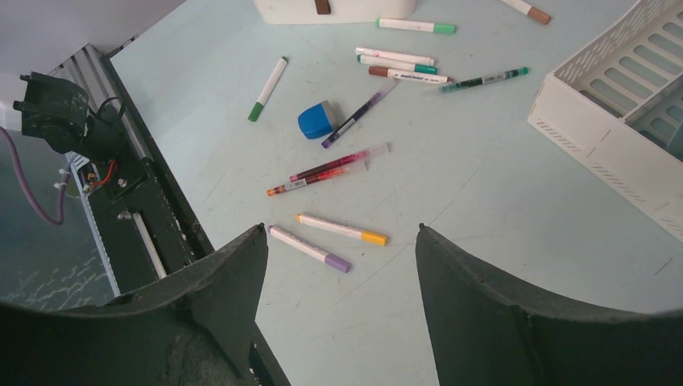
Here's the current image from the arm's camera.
far object the spot at pixel (221, 190) vs the spot at pixel (168, 322) ... the spot at pixel (221, 190)
farther target (the spot at pixel (506, 326), the spot at pixel (14, 246)) ... the spot at pixel (14, 246)
est. distance the spot at pixel (265, 145) to the spot at pixel (14, 246) ... 46 cm
camera range to the spot at pixel (265, 145) ... 52 cm
measured depth of the spot at pixel (279, 229) ... 46 cm
the spot at pixel (166, 268) range from camera ... 49 cm
spatial distance the spot at pixel (506, 326) to the spot at pixel (221, 190) ... 50 cm
